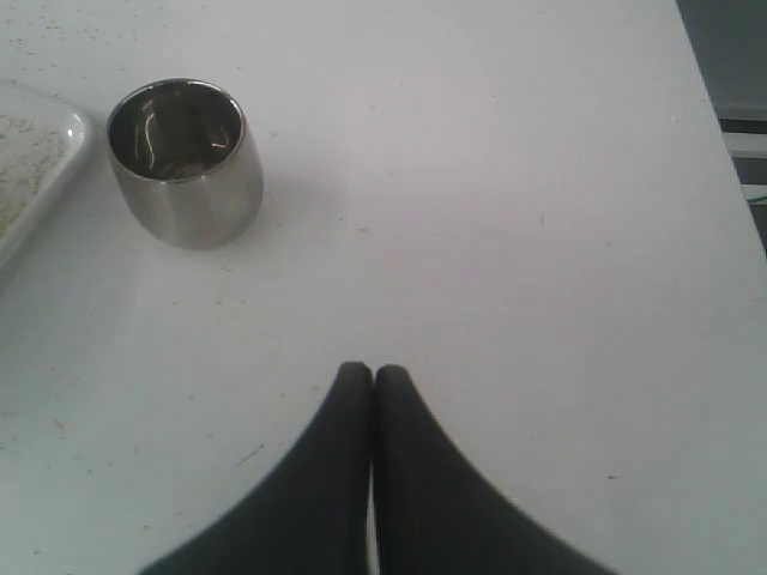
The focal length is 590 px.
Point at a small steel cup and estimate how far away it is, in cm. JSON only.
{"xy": [182, 149], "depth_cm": 38.6}
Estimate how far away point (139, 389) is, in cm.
33.6
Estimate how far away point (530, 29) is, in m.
0.52
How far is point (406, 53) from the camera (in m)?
0.49
